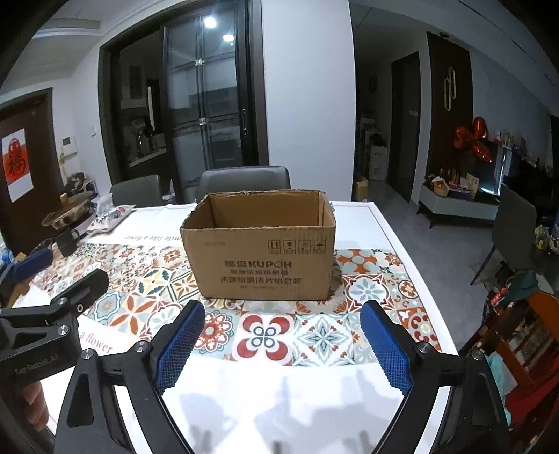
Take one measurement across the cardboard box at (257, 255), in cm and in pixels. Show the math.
True span: about 20.6 cm
Opposite edges: (257, 192), (257, 299)
Span in the image = 299 - 192 = 107 px
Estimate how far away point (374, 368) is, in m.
0.25
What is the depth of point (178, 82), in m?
1.20
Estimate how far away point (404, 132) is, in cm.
251.0
